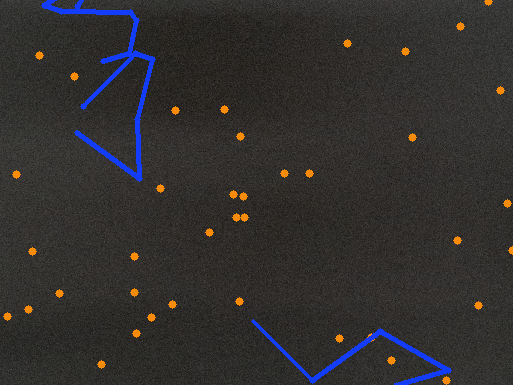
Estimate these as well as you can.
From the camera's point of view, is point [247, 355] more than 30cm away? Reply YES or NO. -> NO
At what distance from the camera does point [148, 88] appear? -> approximately 20.0cm
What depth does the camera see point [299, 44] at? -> approximately 19.5cm
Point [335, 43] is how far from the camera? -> approximately 19.5cm
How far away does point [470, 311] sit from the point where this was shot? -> approximately 21.9cm
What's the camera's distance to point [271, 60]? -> approximately 19.7cm
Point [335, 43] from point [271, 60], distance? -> approximately 1.8cm
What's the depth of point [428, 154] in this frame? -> approximately 20.3cm
